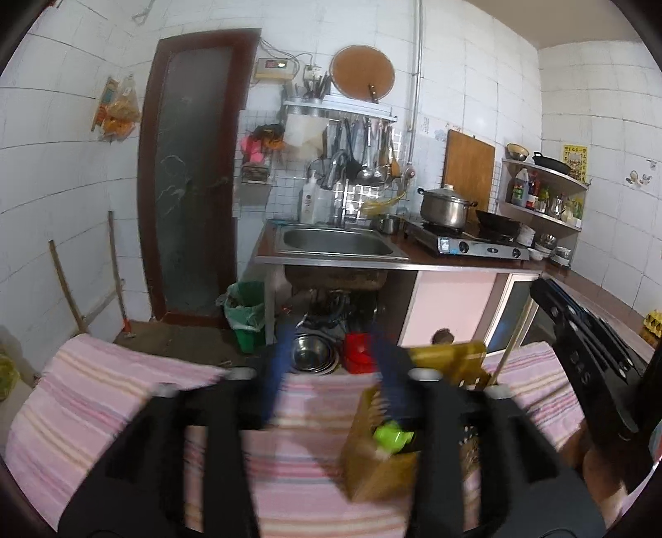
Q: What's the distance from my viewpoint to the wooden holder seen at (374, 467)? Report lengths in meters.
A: Approx. 0.143 m
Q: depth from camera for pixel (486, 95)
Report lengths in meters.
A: Approx. 1.265 m
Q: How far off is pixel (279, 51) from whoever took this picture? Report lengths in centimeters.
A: Approx. 101.5 cm
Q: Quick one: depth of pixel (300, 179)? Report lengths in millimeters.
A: Approx. 1308 mm
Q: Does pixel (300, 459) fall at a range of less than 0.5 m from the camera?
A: Yes
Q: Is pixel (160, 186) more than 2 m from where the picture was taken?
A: No
